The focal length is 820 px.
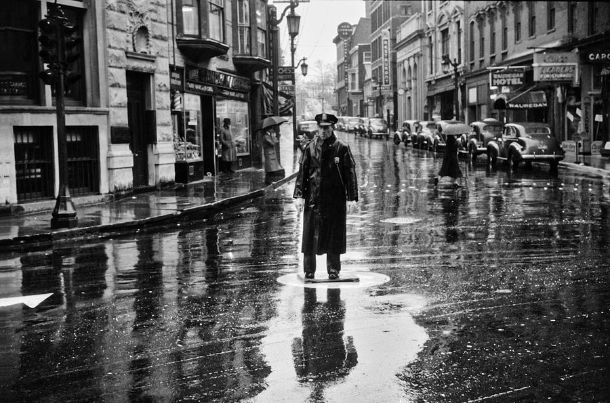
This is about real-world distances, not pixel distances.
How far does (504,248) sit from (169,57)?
14688 millimetres

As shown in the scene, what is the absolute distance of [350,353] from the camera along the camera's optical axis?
19.9 feet

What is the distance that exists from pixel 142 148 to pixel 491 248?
42.9 ft

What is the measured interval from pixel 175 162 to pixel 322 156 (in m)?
15.1

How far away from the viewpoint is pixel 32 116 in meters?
17.1

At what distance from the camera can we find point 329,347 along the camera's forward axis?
6.28 m

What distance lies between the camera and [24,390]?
5352mm

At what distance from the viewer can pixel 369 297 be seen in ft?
26.8

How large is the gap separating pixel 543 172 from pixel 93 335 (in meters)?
23.7

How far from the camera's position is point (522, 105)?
1586 inches

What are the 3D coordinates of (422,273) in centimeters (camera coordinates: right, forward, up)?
(136, 948, -83)

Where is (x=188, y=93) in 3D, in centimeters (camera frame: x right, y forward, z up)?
(-361, 2522, 335)

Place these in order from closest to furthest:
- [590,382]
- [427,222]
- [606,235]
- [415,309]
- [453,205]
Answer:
[590,382] < [415,309] < [606,235] < [427,222] < [453,205]

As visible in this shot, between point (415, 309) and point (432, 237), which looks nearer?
point (415, 309)

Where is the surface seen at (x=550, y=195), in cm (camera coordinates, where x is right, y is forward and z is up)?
(579, 1931, 14)

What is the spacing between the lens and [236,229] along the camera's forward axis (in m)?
14.3

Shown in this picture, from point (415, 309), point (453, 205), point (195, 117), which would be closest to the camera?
point (415, 309)

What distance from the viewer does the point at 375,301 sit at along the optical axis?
313 inches

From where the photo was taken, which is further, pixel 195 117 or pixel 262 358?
pixel 195 117

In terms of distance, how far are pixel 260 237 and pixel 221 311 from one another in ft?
18.4

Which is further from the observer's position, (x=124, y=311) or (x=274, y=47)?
(x=274, y=47)

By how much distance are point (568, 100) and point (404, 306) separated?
111ft

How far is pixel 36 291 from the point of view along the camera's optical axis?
29.5 ft
